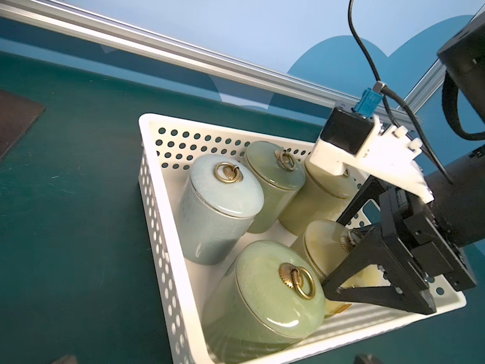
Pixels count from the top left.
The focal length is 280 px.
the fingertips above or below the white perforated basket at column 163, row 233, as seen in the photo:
below
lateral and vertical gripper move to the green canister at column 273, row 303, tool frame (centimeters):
3.9 right, 6.2 down
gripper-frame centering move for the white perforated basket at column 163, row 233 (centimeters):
4.0 left, 2.8 down
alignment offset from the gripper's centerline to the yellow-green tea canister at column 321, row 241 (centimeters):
9.4 right, 6.0 down
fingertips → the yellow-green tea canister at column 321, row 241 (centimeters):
18.8
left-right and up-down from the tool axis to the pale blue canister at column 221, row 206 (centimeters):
0.3 right, 3.0 down
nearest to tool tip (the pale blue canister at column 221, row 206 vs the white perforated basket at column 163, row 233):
white perforated basket
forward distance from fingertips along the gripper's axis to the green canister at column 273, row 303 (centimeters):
8.3
